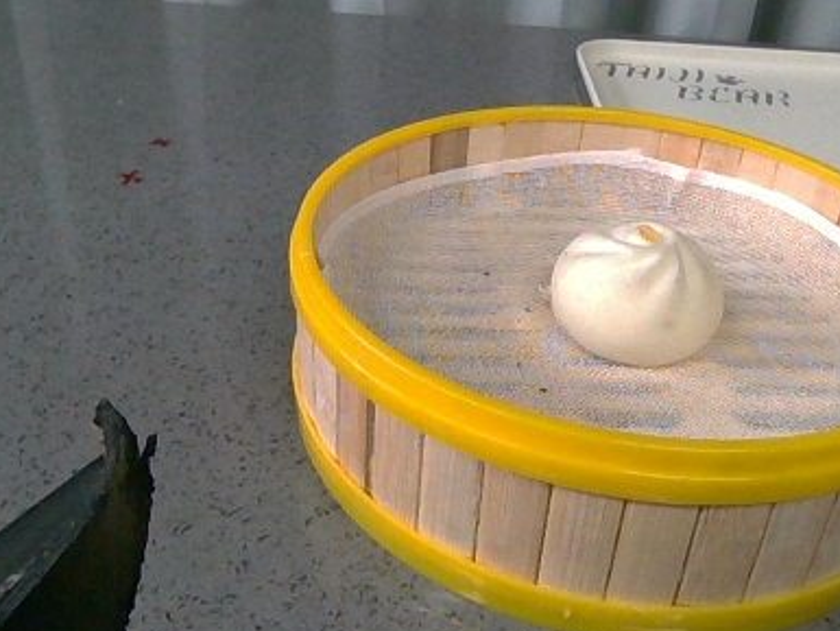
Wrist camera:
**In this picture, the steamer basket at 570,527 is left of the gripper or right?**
Right

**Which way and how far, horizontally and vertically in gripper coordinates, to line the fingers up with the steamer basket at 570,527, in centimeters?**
Right: 2.6cm; down: 8.8cm

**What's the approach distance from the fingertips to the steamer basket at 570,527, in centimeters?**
7.8cm

